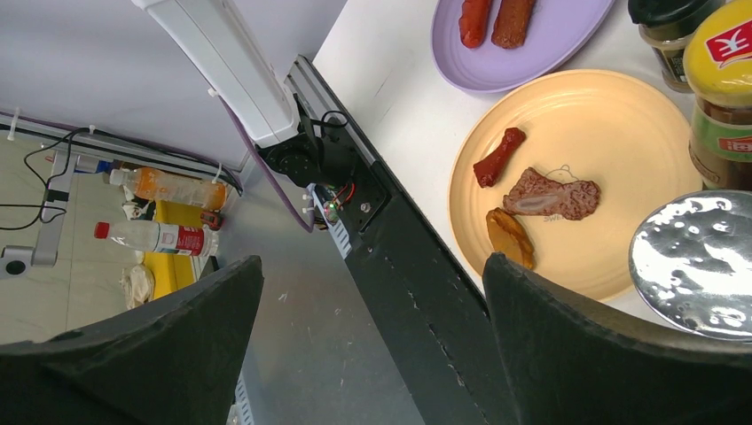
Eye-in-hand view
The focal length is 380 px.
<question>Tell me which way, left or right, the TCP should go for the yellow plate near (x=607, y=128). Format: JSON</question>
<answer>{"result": "right"}</answer>
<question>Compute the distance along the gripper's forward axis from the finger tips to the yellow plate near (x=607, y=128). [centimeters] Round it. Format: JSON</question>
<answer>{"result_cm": 17}</answer>
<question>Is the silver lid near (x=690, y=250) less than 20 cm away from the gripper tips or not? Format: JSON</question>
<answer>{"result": true}</answer>
